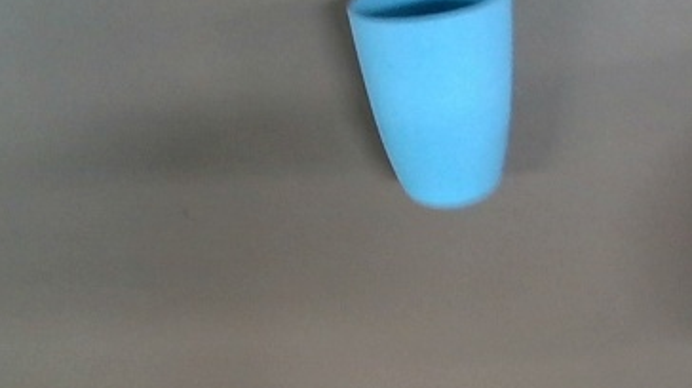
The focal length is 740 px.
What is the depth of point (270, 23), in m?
0.400
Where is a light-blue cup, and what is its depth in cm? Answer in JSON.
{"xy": [432, 31], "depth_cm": 32.3}
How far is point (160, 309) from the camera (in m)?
0.498
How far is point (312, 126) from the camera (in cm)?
42.6
